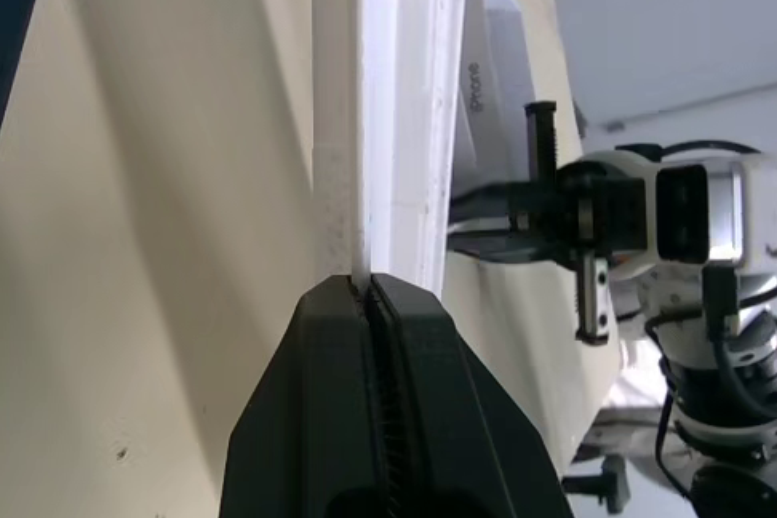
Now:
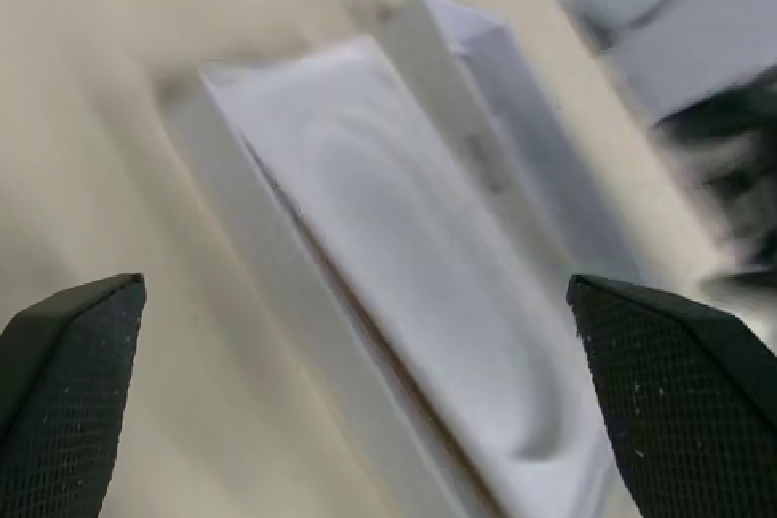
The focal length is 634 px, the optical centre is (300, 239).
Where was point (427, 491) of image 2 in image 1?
hidden
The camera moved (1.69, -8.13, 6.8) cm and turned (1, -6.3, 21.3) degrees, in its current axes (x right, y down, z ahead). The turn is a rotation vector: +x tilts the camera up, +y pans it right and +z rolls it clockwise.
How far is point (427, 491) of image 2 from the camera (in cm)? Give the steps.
Match in image 1: hidden, so can't triangulate
Depth by eye ≈ 17.2 cm
